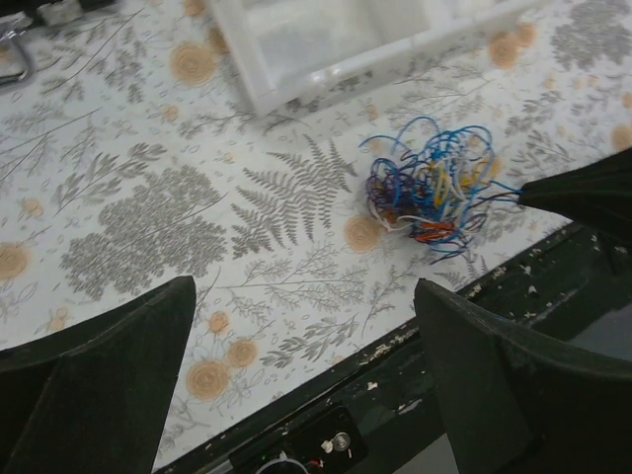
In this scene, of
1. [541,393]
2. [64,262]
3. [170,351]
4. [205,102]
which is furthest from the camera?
[205,102]

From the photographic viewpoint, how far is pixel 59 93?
1.104 feet

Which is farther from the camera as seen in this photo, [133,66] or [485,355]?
[133,66]

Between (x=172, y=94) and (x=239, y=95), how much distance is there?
63 millimetres

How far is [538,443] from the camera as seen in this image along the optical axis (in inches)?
2.78

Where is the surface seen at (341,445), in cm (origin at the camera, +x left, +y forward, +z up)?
(-3.5, 41.2, -22.0)

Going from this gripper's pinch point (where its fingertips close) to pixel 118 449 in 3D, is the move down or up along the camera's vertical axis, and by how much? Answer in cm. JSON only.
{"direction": "down", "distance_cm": 3.2}

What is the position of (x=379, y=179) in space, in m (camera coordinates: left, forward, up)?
(-0.075, 0.407, 0.064)

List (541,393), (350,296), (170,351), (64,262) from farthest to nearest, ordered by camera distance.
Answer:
(350,296), (64,262), (170,351), (541,393)

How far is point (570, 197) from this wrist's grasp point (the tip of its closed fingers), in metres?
0.22

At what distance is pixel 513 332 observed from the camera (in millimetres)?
92

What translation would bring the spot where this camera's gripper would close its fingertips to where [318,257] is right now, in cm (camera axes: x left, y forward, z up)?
(-1.2, 25.5, 0.1)

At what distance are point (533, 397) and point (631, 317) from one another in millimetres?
621

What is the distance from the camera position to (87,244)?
0.34 m

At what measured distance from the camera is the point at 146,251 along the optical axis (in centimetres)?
35.9

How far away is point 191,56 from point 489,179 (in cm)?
35.8

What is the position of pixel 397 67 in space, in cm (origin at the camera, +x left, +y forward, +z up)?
(-9.9, 42.6, 19.1)

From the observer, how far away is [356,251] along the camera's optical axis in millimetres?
417

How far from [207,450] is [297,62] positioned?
0.40m

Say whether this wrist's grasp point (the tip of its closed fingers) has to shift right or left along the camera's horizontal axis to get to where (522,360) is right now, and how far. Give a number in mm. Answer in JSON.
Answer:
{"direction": "right", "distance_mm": 44}

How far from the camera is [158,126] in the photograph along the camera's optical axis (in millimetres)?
360

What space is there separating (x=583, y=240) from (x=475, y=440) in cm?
52.9

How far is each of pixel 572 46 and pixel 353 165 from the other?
0.35m

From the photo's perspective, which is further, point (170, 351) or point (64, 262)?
point (64, 262)

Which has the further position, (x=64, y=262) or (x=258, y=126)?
(x=258, y=126)

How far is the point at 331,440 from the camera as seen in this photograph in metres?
0.41

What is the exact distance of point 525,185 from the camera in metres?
0.28
